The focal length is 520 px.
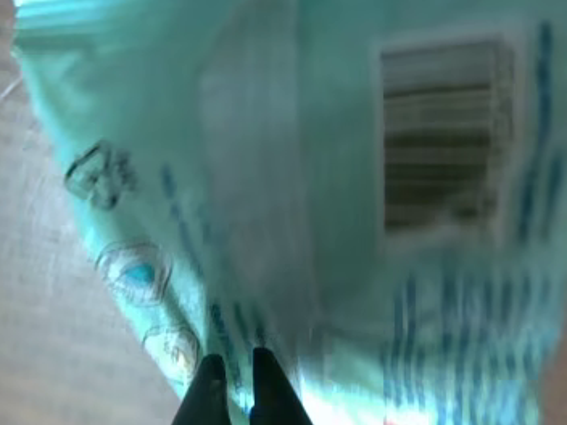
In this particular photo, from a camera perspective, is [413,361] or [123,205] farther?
[413,361]

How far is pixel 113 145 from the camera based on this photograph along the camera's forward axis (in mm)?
92

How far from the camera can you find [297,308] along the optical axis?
4.27 inches

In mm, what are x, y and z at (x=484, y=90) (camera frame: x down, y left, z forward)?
(-20, -33, 91)

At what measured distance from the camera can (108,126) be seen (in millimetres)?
90

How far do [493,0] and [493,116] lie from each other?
1.9 centimetres

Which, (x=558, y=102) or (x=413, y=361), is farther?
(x=413, y=361)

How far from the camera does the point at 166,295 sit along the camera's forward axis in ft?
0.343

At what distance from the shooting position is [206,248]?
0.332 ft

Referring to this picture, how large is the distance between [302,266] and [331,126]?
0.029 metres

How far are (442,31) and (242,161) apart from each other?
0.039m

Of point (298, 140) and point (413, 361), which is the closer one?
point (298, 140)

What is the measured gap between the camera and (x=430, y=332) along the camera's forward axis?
11.5cm

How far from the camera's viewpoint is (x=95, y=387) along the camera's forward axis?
12.9 centimetres

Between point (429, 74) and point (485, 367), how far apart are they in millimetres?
70

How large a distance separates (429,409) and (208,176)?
0.076 meters

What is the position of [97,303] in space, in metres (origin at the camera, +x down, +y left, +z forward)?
(0.021, 0.042, 0.114)

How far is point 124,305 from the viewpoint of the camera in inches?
4.37

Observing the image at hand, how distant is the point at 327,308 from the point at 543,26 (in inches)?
2.47

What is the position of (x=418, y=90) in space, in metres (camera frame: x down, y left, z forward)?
(-0.020, -0.022, 0.090)

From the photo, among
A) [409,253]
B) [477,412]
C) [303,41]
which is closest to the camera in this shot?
[303,41]

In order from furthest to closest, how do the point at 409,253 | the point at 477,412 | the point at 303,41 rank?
the point at 477,412 → the point at 409,253 → the point at 303,41

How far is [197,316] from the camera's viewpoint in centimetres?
10.6
